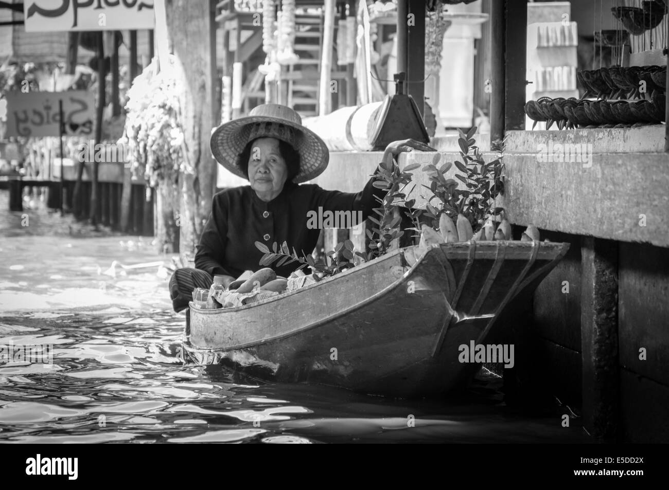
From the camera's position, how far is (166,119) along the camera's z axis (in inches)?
390

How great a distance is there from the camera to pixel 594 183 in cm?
330

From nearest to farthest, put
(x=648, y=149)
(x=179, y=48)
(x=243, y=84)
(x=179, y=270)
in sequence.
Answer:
(x=648, y=149) → (x=179, y=270) → (x=179, y=48) → (x=243, y=84)

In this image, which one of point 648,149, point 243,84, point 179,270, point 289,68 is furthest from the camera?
point 243,84

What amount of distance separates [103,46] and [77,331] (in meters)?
13.4

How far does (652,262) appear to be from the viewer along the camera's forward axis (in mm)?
3338

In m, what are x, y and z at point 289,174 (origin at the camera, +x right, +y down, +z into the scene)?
(-0.27, -0.43, 5.66)

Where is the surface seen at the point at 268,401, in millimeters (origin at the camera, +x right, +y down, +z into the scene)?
(-309, 739, 4387)

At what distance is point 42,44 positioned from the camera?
54.0 ft

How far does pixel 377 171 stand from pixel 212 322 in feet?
3.88

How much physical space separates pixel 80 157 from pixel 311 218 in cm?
1023

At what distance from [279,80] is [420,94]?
494 centimetres

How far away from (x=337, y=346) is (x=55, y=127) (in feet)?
43.8

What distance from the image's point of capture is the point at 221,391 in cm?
467

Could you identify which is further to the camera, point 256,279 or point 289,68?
point 289,68

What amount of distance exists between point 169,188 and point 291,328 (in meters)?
6.69

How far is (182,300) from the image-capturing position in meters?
5.54

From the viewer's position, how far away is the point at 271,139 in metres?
5.50

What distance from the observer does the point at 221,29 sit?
15.6 meters

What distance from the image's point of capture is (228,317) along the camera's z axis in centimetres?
474

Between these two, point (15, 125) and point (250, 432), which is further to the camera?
point (15, 125)

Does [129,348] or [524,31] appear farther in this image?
[129,348]

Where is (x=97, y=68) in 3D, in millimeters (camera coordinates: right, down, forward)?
(-4960, -3697, 19469)
